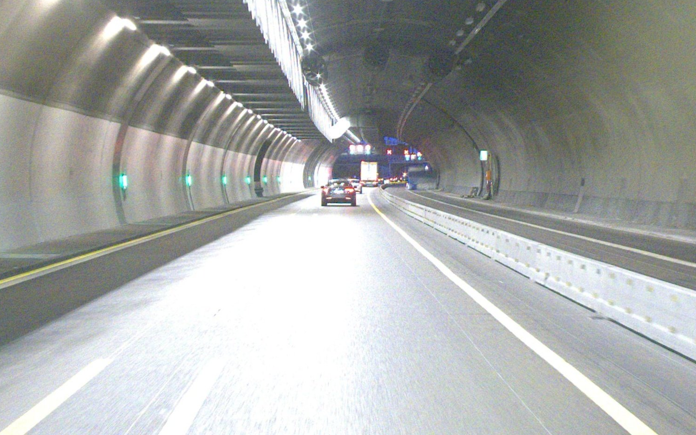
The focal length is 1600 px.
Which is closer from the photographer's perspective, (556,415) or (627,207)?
(556,415)

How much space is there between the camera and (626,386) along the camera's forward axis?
11893 millimetres

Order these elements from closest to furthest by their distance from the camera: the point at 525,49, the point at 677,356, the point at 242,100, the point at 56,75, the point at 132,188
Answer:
1. the point at 677,356
2. the point at 56,75
3. the point at 132,188
4. the point at 525,49
5. the point at 242,100

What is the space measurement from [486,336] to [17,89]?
16.8 m

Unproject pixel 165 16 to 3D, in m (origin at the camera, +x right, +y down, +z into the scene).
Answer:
(-4.10, -4.50, 35.85)

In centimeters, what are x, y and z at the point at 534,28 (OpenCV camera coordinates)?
(673, -677, 5749)

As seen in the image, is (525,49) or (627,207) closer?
(627,207)

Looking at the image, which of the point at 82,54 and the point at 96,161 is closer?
the point at 82,54

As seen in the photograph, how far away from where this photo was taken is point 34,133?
3285 centimetres

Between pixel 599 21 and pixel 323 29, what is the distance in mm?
19347

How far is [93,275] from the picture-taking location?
24687mm

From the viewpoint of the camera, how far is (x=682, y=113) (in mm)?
48079

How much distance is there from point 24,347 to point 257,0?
1882 cm

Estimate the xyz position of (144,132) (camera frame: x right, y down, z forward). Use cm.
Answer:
(-622, -258, 4876)

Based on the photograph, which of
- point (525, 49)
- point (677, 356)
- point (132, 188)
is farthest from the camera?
point (525, 49)

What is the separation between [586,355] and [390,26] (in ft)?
183

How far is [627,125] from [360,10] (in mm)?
11600

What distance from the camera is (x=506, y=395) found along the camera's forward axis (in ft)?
37.0

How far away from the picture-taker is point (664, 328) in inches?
576

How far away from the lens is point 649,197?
5483 cm

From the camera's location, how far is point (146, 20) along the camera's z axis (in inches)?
1476

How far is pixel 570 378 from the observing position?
39.7 feet

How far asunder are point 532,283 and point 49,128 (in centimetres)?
1452
